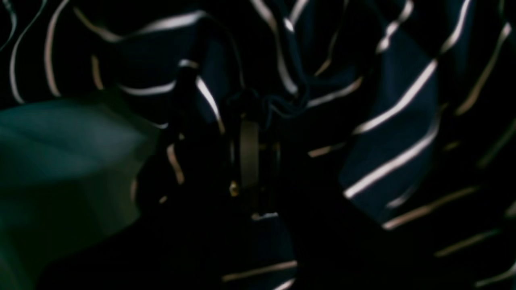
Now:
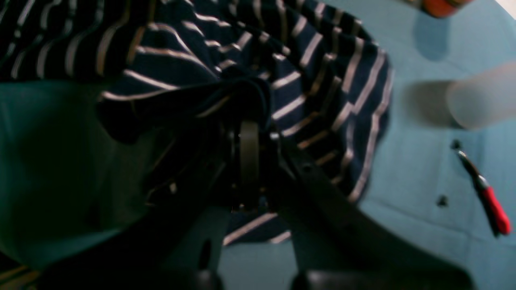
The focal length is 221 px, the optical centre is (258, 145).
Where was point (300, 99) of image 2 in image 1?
[431, 135]
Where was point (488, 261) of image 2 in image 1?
out of view
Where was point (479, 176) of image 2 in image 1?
out of view
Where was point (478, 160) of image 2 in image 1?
out of view
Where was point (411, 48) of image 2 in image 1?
out of view
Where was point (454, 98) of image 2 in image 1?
out of view
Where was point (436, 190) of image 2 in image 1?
out of view
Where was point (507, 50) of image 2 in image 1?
out of view
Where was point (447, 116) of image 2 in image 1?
out of view
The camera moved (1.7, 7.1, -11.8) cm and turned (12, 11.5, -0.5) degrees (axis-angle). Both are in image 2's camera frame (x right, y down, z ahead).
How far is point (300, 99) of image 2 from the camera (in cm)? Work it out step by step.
In image 1: (431, 135)
Lens distortion: small
Without the rotation = (431, 135) rotated by (-12, -11.5, 0.5) degrees = (370, 181)
Parallax in y = 181 − 99 = 82 px
Pixels from centre = 181 − 145 = 36 px
Depth = (focal length × move down − pixels from centre × move ahead) ÷ parallax = (221 × 7.1 − 36 × (-11.8)) ÷ 82 = (1569.1 − (-424.8)) ÷ 82 = 1993.9 ÷ 82 = 24.3 cm
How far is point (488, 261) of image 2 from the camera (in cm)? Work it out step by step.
In image 1: out of view, so can't triangulate
Depth by eye ≈ 30.2 cm
